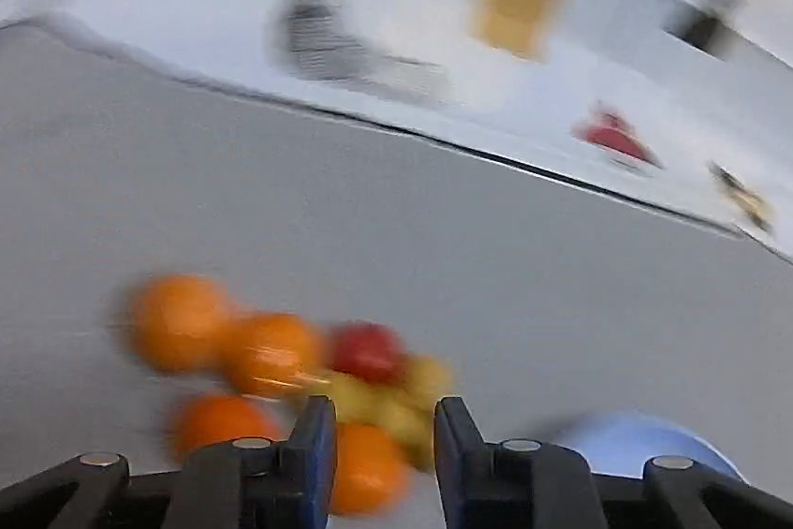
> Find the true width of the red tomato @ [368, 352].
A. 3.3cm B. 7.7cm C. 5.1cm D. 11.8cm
A
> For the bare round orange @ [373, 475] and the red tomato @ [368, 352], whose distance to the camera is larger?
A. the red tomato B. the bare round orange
A
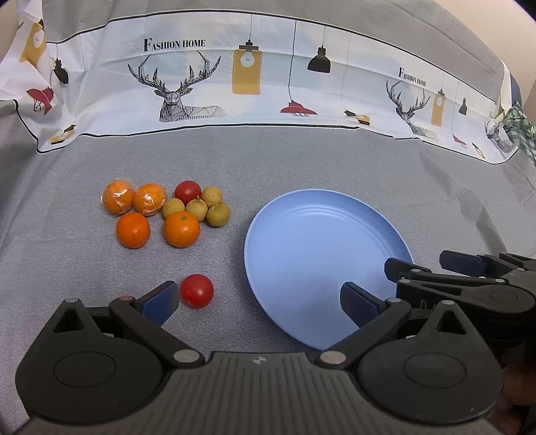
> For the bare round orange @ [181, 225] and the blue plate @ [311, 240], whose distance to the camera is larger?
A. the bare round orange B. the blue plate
B
